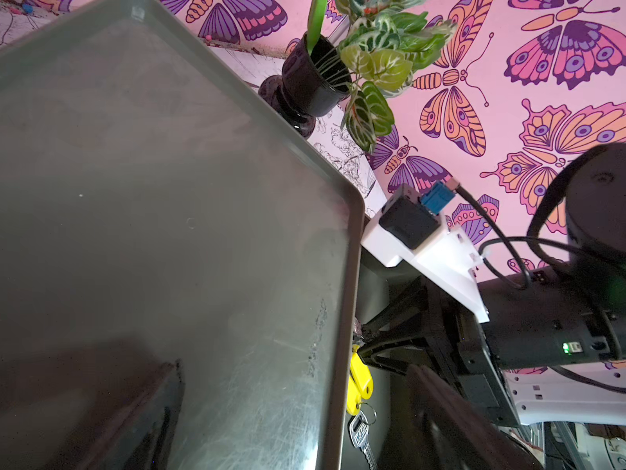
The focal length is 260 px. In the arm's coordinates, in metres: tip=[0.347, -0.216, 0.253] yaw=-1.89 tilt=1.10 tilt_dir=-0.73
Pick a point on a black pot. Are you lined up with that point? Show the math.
Black pot: at (298, 93)
Spot straight below the gripper: (247, 379)
Gap right in the picture ≈ 0.081 m
Gap up in the picture ≈ 0.320 m
Picture right, in the arm's axes = (cos(yaw), sin(yaw)) = (cos(-1.89), sin(-1.89)) = (-0.314, -0.949)
Picture up, in the arm's axes = (-sin(yaw), cos(yaw)) = (0.949, -0.314)
Move = gap right × picture right + gap up × picture up = 0.081 × (-0.314, -0.949) + 0.320 × (0.949, -0.314) = (0.278, -0.177) m
New position = tip + move = (0.347, -0.216) + (0.278, -0.177) = (0.625, -0.393) m
Distance to move = √(0.278² + (-0.177)²) = 0.330 m
Lined up (within 0.02 m)? 0.330 ≥ 0.02, so no
